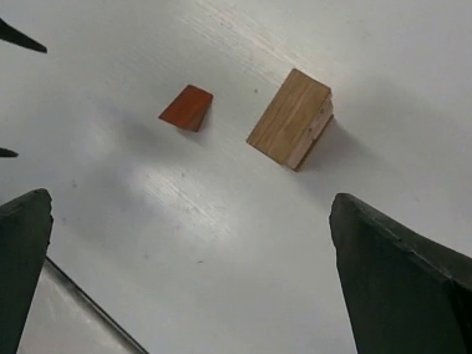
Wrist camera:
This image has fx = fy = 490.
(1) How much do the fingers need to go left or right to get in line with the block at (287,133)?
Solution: 5.8 cm to the right
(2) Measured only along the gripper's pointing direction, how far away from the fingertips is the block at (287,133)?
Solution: approximately 13.2 cm
